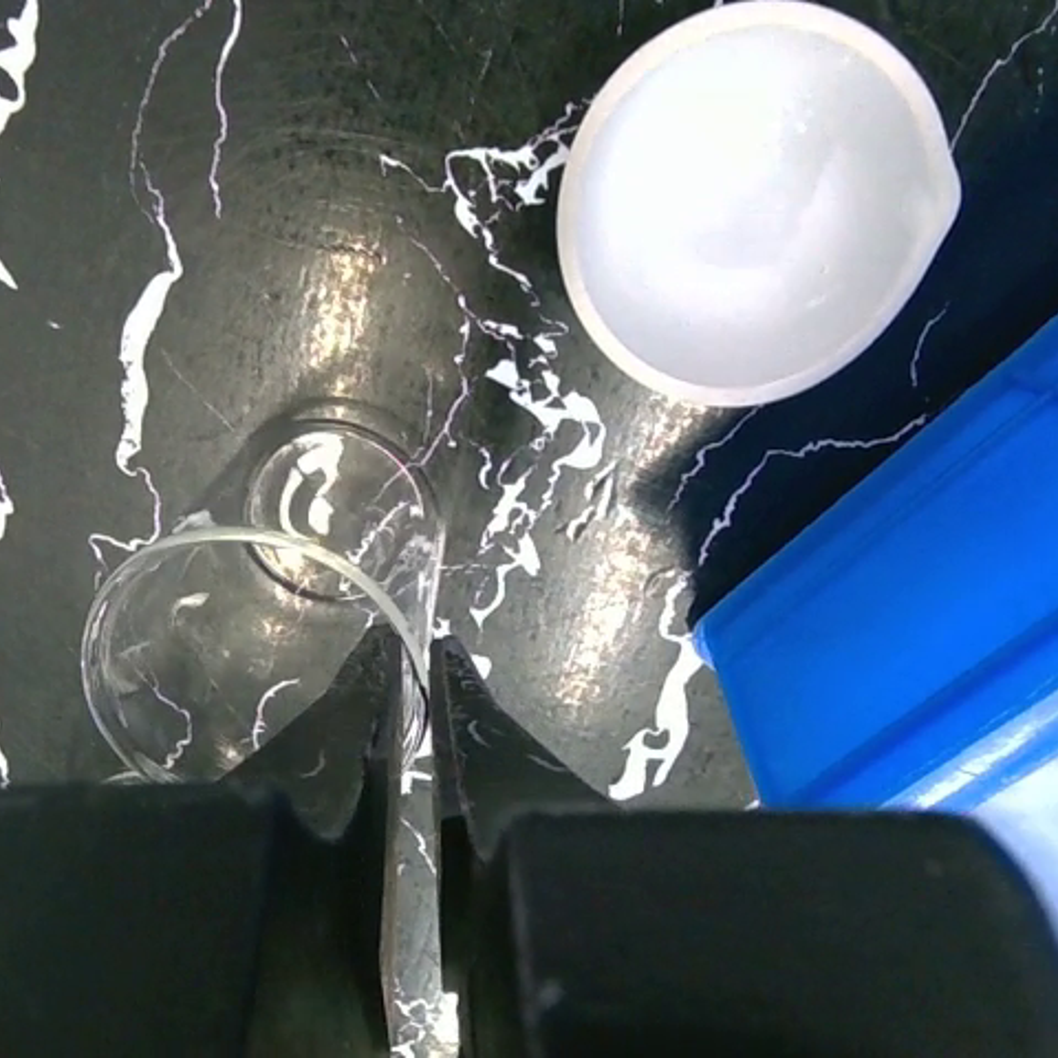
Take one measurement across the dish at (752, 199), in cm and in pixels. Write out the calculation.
Physical size ≈ 6.5 cm
Opposite edges: (618, 69), (880, 331)
Apparent size = sqrt((880 - 618)^2 + (331 - 69)^2) = 371 px
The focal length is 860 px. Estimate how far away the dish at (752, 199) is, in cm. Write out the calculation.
Depth = focal length * physical size / apparent size = 860 * 6.5 / 371 = 15.1 cm
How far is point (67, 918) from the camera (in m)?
0.031
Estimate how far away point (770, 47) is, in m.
0.138
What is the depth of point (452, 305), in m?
0.180
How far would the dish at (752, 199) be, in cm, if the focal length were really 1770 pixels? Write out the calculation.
Depth = focal length * physical size / apparent size = 1770 * 6.5 / 371 = 31.0 cm
